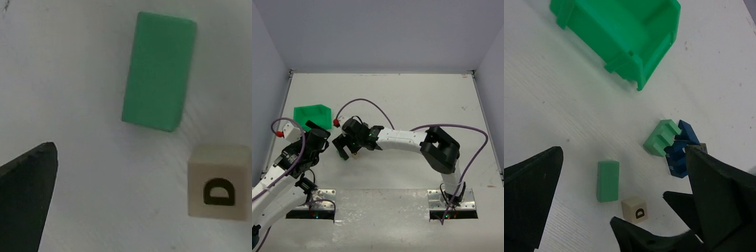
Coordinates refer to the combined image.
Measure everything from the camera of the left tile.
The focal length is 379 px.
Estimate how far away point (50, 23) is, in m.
0.209
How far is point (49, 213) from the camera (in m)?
0.230
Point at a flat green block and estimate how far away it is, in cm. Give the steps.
Position in the image: (159, 70)
Endpoints: (149, 127), (168, 15)
Size in pixels = √((168 - 149)² + (127 - 15)²) = 114 px
Physical size ≈ 5.6 cm
Depth = focal length × physical size / size in pixels = 379 × 5.6 / 114 = 18.6 cm
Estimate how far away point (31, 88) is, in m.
0.219
